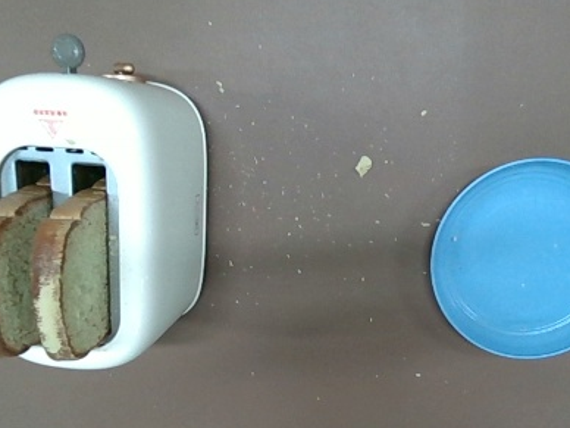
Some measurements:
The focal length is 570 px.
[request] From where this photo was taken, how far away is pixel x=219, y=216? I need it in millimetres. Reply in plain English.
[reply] The distance from the camera to pixel x=219, y=216 comes out to 580mm.
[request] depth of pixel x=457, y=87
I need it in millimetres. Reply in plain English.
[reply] The camera is separated from pixel x=457, y=87 by 533mm.
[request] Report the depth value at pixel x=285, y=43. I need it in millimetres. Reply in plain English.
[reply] Pixel x=285, y=43 is at a depth of 547mm.
